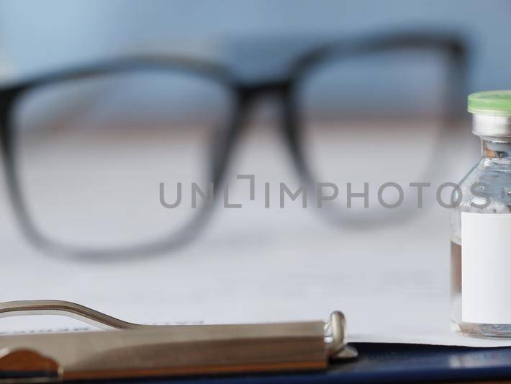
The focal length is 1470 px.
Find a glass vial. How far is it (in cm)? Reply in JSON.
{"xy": [510, 228], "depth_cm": 33.7}
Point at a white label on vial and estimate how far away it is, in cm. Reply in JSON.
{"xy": [494, 268], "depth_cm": 33.9}
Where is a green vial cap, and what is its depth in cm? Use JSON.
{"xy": [508, 103], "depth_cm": 32.9}
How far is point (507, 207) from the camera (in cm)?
34.4
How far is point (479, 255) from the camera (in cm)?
34.0
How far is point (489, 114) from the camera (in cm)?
33.4
